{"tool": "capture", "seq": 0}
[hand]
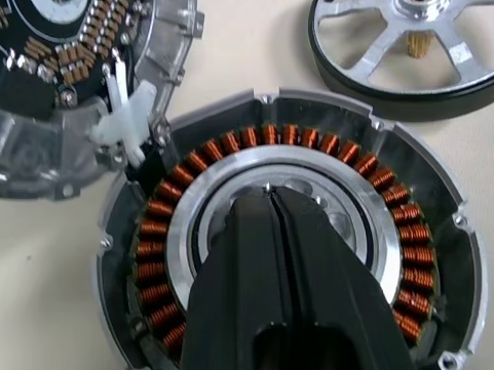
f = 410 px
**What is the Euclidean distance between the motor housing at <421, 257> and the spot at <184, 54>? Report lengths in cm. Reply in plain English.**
It comes to 8.6 cm.

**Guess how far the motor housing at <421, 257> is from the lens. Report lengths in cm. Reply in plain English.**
About 10.2 cm from the camera.

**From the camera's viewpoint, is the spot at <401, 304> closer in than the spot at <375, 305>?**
no

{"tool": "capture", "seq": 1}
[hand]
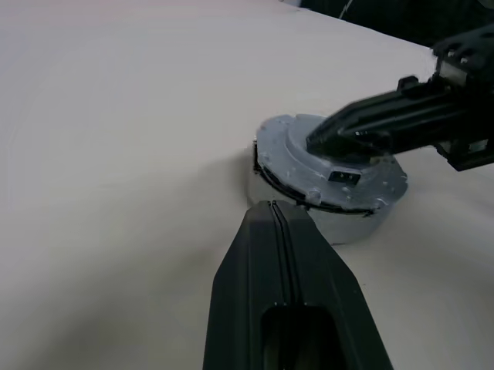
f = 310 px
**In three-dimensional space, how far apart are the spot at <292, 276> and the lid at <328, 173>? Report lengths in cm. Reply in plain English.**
Approximately 11.3 cm.

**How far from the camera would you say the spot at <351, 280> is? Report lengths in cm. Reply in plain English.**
The spot at <351, 280> sits about 6.3 cm away.

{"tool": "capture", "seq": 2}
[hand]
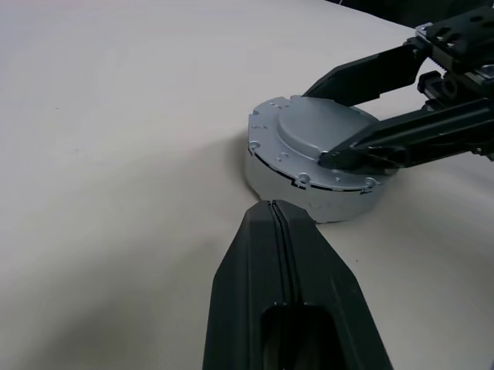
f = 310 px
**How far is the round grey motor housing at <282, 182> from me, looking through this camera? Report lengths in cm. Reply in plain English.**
Depth: 16.0 cm.

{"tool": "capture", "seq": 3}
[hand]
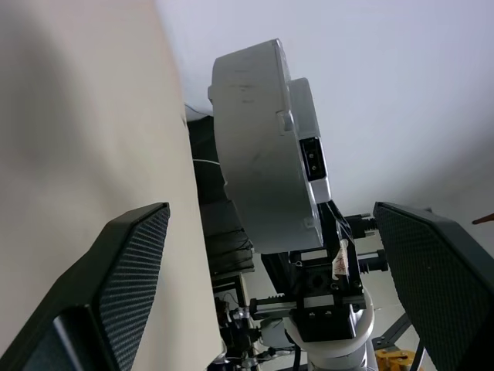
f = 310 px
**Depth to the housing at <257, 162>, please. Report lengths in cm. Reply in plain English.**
The depth is 9.9 cm.

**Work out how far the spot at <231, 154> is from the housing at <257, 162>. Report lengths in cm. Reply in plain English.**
0.9 cm or so.

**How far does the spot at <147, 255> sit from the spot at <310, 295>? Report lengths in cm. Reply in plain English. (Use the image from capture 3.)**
I'd say 13.7 cm.

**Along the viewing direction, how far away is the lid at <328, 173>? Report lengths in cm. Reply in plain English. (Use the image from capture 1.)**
It's about 16.8 cm away.

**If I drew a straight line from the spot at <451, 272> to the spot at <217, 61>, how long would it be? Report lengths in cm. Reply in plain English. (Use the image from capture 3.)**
Approximately 10.3 cm.

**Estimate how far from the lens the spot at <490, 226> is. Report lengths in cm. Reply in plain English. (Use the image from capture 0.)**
Close to 13.1 cm.

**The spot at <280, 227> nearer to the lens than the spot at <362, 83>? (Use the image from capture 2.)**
yes

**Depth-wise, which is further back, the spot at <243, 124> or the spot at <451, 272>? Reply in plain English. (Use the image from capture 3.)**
The spot at <243, 124>, I'd say.

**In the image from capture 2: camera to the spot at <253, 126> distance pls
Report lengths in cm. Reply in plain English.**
Roughly 18.4 cm.

